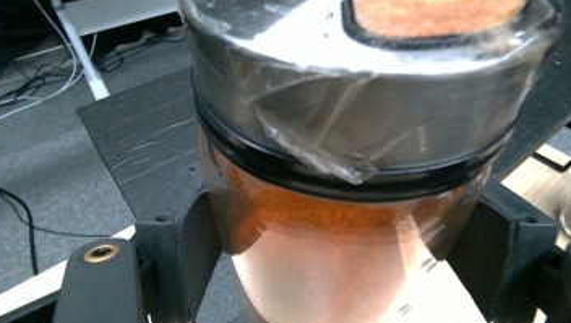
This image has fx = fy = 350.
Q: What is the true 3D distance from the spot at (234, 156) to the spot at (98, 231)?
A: Estimated: 131.3 cm.
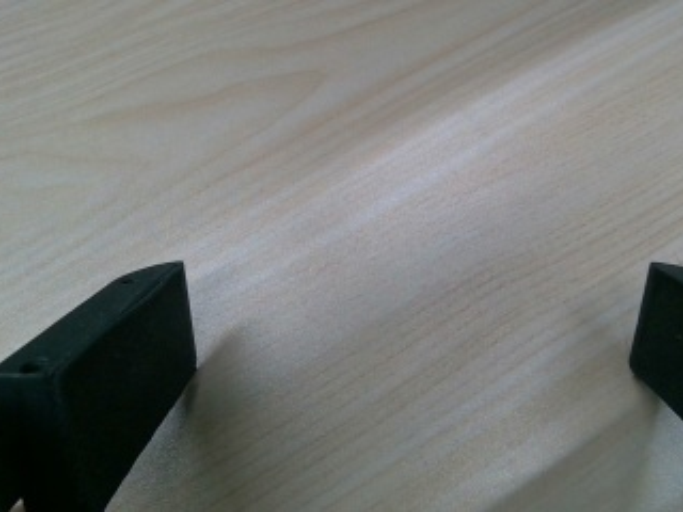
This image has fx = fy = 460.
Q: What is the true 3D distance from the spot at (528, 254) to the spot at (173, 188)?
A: Estimated: 12.3 cm.
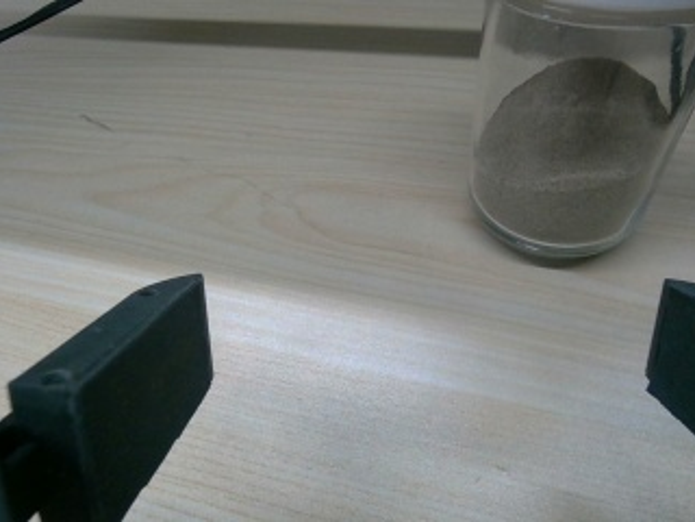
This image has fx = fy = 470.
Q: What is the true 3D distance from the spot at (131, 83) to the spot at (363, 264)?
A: Estimated: 27.4 cm.
